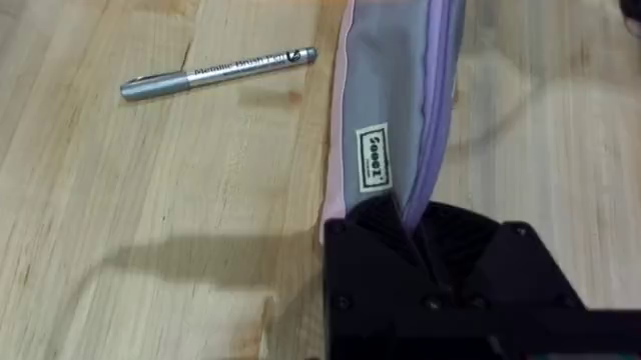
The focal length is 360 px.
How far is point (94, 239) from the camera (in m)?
0.231
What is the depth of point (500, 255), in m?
0.138
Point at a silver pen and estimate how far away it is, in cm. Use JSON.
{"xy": [218, 72], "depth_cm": 26.8}
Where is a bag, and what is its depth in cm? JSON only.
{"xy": [371, 157], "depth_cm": 20.1}
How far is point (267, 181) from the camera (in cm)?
25.8
